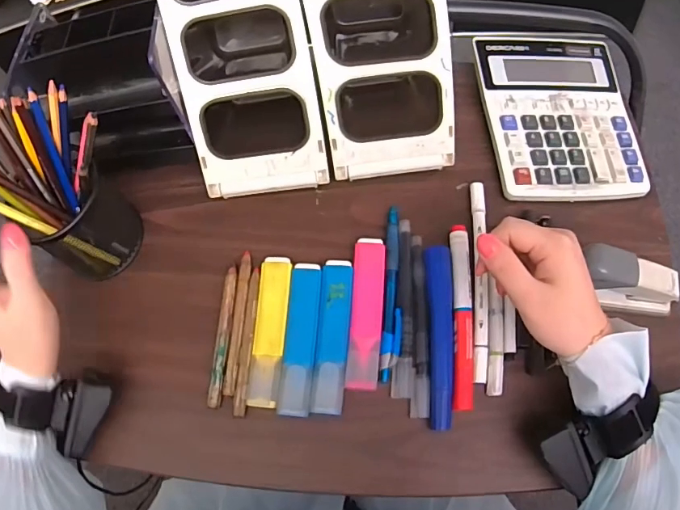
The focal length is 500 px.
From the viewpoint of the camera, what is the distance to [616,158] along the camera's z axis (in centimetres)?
41.0

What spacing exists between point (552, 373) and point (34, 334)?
38.7 centimetres

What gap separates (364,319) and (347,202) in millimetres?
105

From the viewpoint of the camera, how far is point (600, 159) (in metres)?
0.409

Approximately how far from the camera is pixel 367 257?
398 millimetres

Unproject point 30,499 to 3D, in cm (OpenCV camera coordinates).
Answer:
(-20.1, 17.6, 26.5)

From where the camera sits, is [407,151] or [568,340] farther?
[407,151]

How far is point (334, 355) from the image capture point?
0.367 metres

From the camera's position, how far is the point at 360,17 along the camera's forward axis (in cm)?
42.2

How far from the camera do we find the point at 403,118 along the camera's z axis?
0.406m

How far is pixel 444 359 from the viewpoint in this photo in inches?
14.26

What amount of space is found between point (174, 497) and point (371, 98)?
47.9 centimetres

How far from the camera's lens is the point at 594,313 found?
0.294 m

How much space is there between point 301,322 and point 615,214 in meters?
0.308

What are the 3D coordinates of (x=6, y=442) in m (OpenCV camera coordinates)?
(-0.227, 0.139, 0.276)

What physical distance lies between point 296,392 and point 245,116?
0.895 ft

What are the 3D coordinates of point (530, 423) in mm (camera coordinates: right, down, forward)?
(158, 128, 358)

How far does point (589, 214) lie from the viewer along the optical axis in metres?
0.416

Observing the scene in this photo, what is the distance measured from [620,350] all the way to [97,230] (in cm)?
42.5
